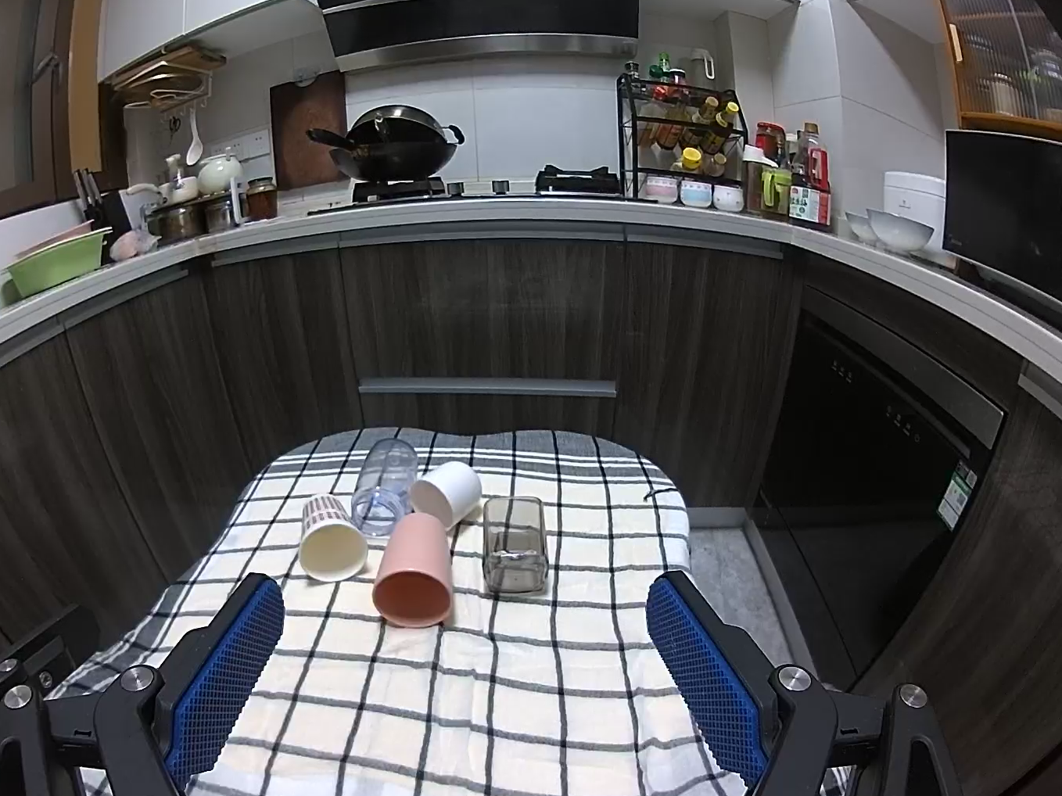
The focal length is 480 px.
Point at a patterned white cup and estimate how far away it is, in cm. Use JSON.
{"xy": [333, 539], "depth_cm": 48.4}
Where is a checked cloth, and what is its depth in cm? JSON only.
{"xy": [458, 705], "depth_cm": 36.1}
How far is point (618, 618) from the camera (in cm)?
43.0
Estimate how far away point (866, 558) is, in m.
0.569
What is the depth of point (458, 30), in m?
0.995
